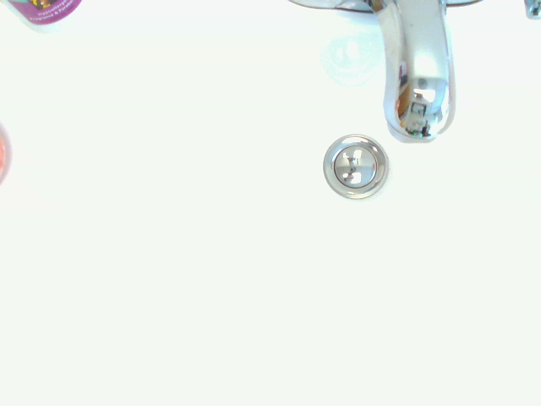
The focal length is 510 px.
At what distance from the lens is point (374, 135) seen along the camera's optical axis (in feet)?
1.579

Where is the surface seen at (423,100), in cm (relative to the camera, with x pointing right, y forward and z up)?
(13.0, 44.0, 8.4)

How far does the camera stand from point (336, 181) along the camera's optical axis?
47.7 cm

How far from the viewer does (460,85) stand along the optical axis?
478 millimetres

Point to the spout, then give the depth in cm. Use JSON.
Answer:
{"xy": [418, 75], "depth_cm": 43.7}

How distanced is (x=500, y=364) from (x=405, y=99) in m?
0.250

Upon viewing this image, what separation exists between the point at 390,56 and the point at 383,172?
0.340 feet

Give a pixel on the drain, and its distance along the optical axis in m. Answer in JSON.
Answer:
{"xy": [355, 166], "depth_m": 0.475}

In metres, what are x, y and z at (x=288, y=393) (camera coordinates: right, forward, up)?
(0.015, 0.469, -0.178)

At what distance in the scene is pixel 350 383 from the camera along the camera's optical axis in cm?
46.7

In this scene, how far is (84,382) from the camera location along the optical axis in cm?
47.7

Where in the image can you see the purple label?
(49,11)

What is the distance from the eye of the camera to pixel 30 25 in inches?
19.76

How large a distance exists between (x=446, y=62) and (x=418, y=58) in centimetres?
2.4

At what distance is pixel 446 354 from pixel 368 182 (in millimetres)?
170

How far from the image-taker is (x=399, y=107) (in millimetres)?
451

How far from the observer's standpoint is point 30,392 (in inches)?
18.82
